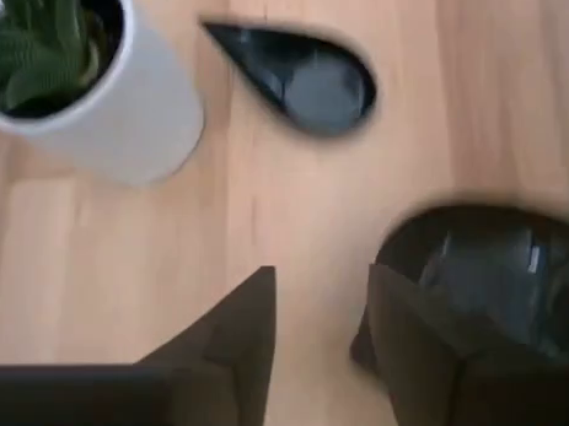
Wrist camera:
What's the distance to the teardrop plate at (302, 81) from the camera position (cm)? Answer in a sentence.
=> Seen from the camera, the teardrop plate at (302, 81) lies at a depth of 20.0 centimetres.
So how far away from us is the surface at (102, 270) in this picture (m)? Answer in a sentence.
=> Seen from the camera, the surface at (102, 270) lies at a depth of 0.211 metres.
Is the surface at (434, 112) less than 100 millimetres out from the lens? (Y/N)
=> N.
